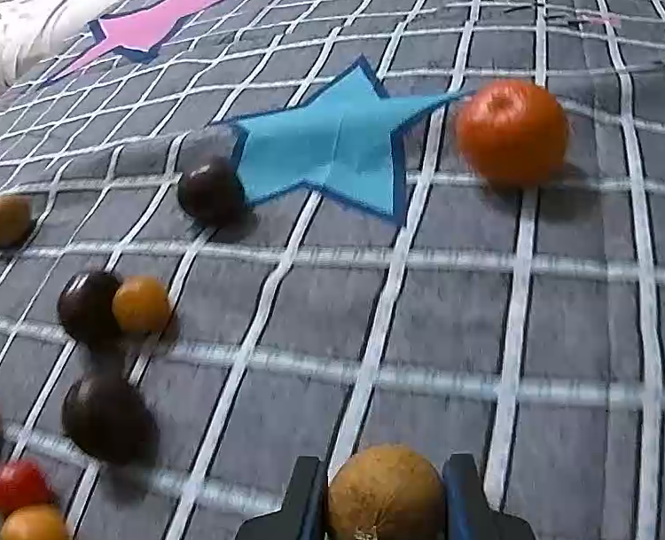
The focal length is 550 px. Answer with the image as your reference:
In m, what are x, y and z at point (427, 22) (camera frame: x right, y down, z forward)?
(0.052, -0.146, 0.293)

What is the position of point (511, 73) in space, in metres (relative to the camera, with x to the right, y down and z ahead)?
(0.081, -0.095, 0.236)

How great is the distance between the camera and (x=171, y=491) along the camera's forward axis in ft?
0.46

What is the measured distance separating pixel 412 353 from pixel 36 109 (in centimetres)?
39.1

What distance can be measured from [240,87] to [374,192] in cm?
13.5

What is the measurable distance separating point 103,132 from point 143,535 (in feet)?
0.82

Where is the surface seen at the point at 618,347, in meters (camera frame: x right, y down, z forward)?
(0.077, 0.020, 0.133)

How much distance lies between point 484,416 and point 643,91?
17.0 cm

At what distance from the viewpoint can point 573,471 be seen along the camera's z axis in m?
0.12

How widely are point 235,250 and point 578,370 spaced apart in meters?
0.12

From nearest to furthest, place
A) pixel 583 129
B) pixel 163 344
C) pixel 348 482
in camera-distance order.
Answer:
pixel 348 482 < pixel 163 344 < pixel 583 129

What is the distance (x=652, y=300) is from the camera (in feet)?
0.46

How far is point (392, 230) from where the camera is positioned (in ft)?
0.61

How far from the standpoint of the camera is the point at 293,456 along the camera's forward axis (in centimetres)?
13.8

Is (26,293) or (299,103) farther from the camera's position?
(299,103)

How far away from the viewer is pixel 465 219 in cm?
18.0

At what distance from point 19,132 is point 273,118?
0.25m

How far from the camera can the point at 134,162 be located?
25.4 cm

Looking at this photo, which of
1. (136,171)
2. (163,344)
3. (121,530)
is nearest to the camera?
(121,530)

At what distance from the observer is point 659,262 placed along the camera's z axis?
0.485ft

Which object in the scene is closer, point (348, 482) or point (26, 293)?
point (348, 482)

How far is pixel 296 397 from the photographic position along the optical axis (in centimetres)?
15.0

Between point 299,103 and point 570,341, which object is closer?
point 570,341
